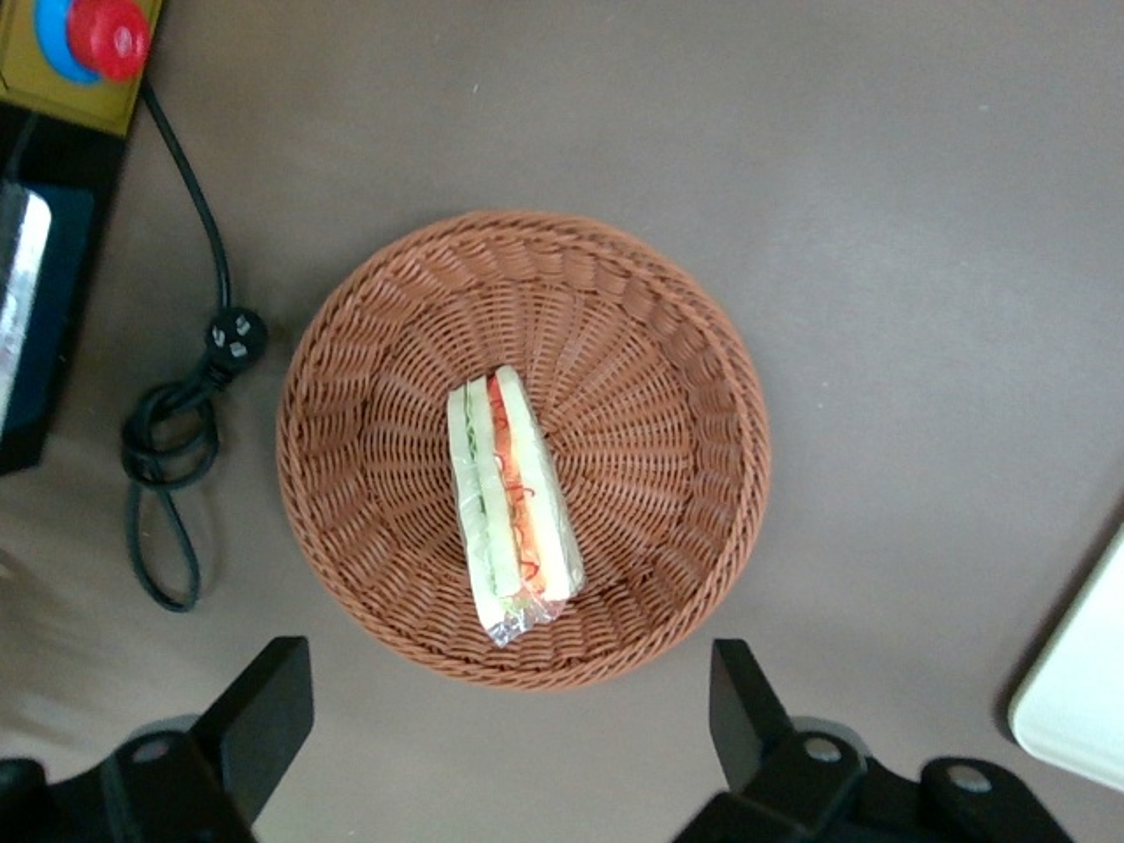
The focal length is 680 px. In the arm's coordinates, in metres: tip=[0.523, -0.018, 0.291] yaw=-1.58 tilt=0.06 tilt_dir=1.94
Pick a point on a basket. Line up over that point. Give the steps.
Basket: at (634, 367)
Where the gripper would land: (568, 432)
Error right in the picture ≈ 0.042 m
Error up in the picture ≈ 0.040 m
Picture right, in the arm's axes = (cos(yaw), sin(yaw)) = (cos(-1.58), sin(-1.58)) = (-0.009, -1.000)
Picture up, in the arm's axes = (-sin(yaw), cos(yaw)) = (1.000, -0.009)
Move = error right · picture right + error up · picture up = 0.042 · (-0.009, -1.000) + 0.040 · (1.000, -0.009) = (0.040, -0.042) m
Goal = tip + move = (0.523, -0.018) + (0.040, -0.042) = (0.563, -0.060) m
Distance to move = √(0.040² + (-0.042)²) = 0.058 m
Already lined up (within 0.02 m)? 0.058 ≥ 0.02, so no
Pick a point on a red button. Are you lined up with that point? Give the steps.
Red button: at (108, 30)
Where the gripper would land: (568, 432)
Error right in the picture ≈ -0.226 m
Error up in the picture ≈ 0.219 m
Picture right, in the arm's axes = (cos(yaw), sin(yaw)) = (cos(-1.58), sin(-1.58)) = (-0.009, -1.000)
Picture up, in the arm's axes = (-sin(yaw), cos(yaw)) = (1.000, -0.009)
Move = error right · picture right + error up · picture up = -0.226 · (-0.009, -1.000) + 0.219 · (1.000, -0.009) = (0.221, 0.224) m
Goal = tip + move = (0.523, -0.018) + (0.221, 0.224) = (0.744, 0.206) m
Distance to move = √(0.221² + 0.224²) = 0.315 m
Lined up (within 0.02 m)? 0.315 ≥ 0.02, so no
